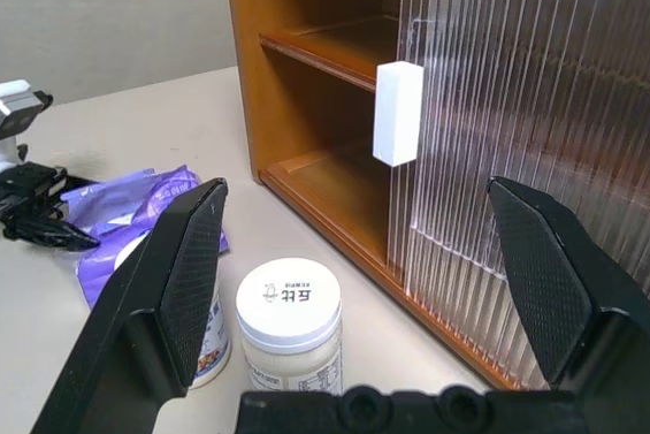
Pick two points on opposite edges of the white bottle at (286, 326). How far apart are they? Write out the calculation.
Physical size ≈ 4.5 cm
Opposite edges: (241, 327), (341, 325)
Size in pixels = √((341 − 241)² + (327 − 325)²) = 100 px
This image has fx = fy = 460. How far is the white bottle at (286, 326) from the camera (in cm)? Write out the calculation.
Depth = focal length × physical size / size in pixels = 460 × 4.5 / 100 = 20.7 cm
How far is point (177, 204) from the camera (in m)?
0.093
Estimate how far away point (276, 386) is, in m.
0.207
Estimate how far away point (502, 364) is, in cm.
23.6
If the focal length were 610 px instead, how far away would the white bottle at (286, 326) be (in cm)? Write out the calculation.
Depth = focal length × physical size / size in pixels = 610 × 4.5 / 100 = 27.4 cm
